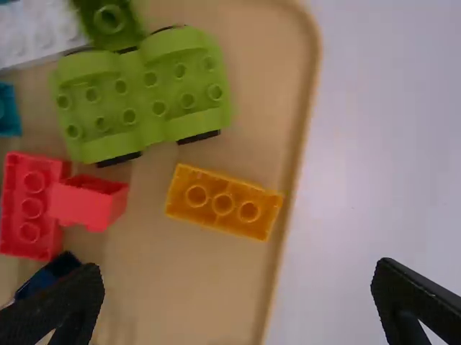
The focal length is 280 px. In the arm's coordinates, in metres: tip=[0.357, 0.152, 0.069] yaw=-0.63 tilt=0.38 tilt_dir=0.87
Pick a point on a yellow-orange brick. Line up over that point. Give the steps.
Yellow-orange brick: pixel (222, 205)
Where the gripper would land: (234, 221)
Error right in the image ≈ -0.006 m
Error up in the image ≈ 0.010 m
Image right, in the arm's axes = (cos(yaw), sin(yaw)) = (cos(-0.63), sin(-0.63)) = (0.808, -0.589)
Image up, in the arm's axes = (-sin(yaw), cos(yaw)) = (0.589, 0.808)
Move = error right × image right + error up × image up = -0.006 × (0.808, -0.589) + 0.010 × (0.589, 0.808) = (0.001, 0.012) m
Goal = tip + move = (0.357, 0.152) + (0.001, 0.012) = (0.358, 0.164) m
Distance to move = √(0.001² + 0.012²) = 0.012 m
Lined up before moving (within 0.02 m)? 0.012 < 0.02, so yes
